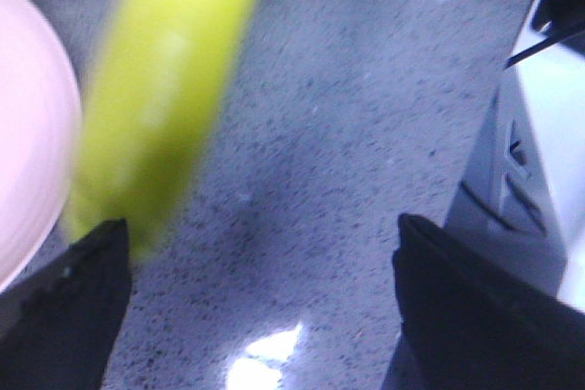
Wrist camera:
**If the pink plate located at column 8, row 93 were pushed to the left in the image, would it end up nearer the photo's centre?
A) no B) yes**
A

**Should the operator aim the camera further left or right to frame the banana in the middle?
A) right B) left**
B

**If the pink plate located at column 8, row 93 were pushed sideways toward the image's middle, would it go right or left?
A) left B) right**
B

